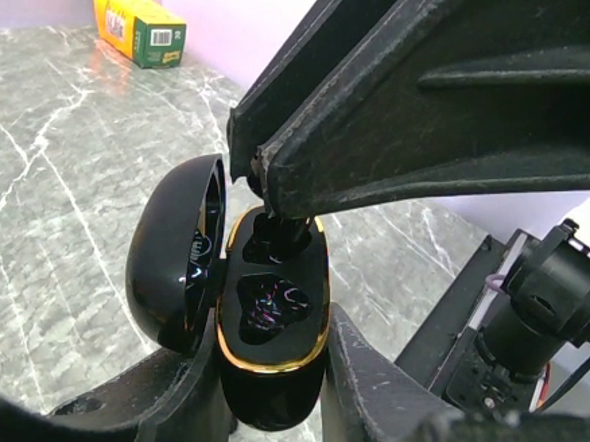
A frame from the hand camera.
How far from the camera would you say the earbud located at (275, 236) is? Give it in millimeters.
about 124 mm
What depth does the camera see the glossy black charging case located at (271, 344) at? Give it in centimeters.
about 10.3 cm
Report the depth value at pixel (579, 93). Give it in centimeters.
about 11.0 cm
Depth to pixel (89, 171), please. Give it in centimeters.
about 55.5 cm
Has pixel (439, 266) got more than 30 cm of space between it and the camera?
yes
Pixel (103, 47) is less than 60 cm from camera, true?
no
